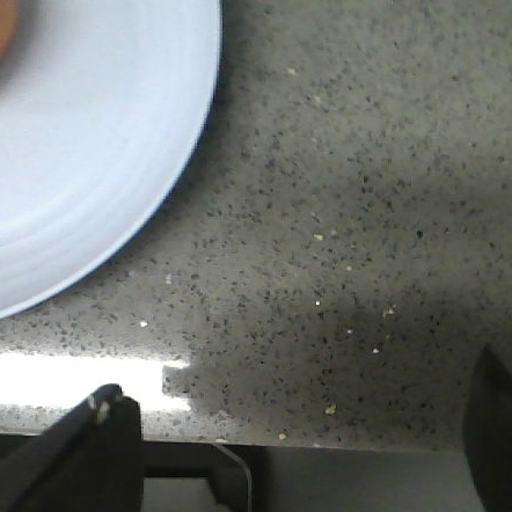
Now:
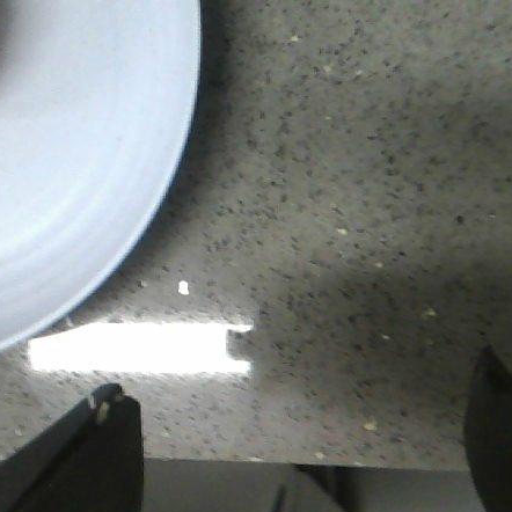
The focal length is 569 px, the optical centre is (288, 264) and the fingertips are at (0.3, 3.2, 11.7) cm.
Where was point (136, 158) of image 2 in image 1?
[140, 158]
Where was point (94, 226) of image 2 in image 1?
[91, 216]
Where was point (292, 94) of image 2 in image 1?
[285, 117]
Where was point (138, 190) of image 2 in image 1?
[140, 186]
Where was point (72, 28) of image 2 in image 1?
[93, 41]
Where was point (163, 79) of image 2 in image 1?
[175, 91]
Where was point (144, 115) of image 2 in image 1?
[152, 121]
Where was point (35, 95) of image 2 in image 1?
[49, 96]
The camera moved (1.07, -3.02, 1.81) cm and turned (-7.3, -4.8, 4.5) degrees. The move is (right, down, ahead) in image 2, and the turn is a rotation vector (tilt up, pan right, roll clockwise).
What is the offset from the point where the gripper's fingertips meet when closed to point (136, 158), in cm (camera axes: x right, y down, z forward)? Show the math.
In image 1: (140, 158)
Lens distortion: small
Corrected for the turn = (140, 158) rotated by (7.3, 4.8, -4.5) degrees = (175, 94)
Shift in y = 94 − 158 = -64 px
Pixels from centre = 94 − 264 = -170 px
Depth = (focal length × move down − pixels from centre × move ahead) / shift = (569 × (-3.02) − (-170) × 1.81) / (-64) = (-1718.38 − (-307.7)) / (-64) = -1410.68 / (-64) = 22.0 cm
Right of the camera = (x − centre x) × depth / focal length = (136 − 288) × 22.0 / 569 = -5.9 cm
Down from the camera = (y − centre y) × depth / focal length = (158 − 264) × 22.0 / 569 = -4.1 cm
From the fingertips = (right, down, depth) − fingertips = (-5.9, -4.1, 22.0) − (0.3, 3.2, 11.7) = (-6.2, -7.3, 10.3) cm
Between the fingers? no
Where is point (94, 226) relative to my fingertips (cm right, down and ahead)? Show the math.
In image 1: (91, 216)
Lens distortion: small
Corrected for the turn = (91, 216) rotated by (7.3, 4.8, -4.5) degrees = (134, 158)
Shift in y = 158 − 226 = -68 px
Pixels from centre = 158 − 264 = -106 px
Depth = (focal length × move down − pixels from centre × move ahead) / shift = (569 × (-3.02) − (-106) × 1.81) / (-68) = (-1718.38 − (-191.86)) / (-68) = -1526.52 / (-68) = 22.4 cm
Right of the camera = (x − centre x) × depth / focal length = (94 − 288) × 22.4 / 569 = -7.6 cm
Down from the camera = (y − centre y) × depth / focal length = (226 − 264) × 22.4 / 569 = -1.5 cm
From the fingertips = (right, down, depth) − fingertips = (-7.6, -1.5, 22.4) − (0.3, 3.2, 11.7) = (-7.9, -4.7, 10.7) cm
Between the fingers? no
